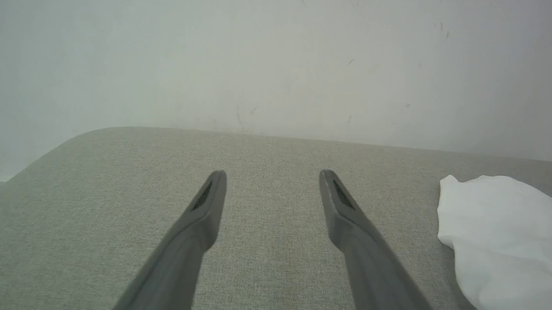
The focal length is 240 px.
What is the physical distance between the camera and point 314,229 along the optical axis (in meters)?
0.24

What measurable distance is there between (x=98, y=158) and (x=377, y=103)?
21.45 inches

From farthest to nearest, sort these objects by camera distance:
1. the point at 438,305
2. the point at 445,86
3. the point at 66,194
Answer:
the point at 445,86 > the point at 66,194 > the point at 438,305

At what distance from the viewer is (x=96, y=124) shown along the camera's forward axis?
60.9cm

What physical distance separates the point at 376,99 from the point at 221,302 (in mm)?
504

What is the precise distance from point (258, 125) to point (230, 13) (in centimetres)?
24.9

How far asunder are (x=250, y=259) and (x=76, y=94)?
62.6 cm

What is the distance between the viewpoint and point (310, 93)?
53.2 centimetres

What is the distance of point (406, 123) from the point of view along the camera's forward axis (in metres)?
0.56

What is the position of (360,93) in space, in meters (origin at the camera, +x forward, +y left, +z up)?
(0.527, -0.189, 0.140)

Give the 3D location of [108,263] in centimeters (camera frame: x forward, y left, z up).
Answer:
(20.9, 14.5, -9.5)

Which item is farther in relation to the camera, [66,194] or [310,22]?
[310,22]

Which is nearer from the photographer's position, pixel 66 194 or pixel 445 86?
pixel 66 194

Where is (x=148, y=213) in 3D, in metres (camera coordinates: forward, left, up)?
(0.258, 0.137, -0.062)

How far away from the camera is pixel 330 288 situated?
196 mm

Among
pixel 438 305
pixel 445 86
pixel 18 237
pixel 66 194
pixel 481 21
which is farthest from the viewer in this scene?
pixel 445 86

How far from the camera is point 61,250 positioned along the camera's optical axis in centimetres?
21.8

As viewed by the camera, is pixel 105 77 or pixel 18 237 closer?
pixel 18 237

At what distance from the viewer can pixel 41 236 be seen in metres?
0.23

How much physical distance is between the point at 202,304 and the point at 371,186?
22.4 centimetres

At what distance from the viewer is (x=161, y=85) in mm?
540

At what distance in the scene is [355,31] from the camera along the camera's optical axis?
0.45 meters

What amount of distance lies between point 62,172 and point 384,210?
0.41m
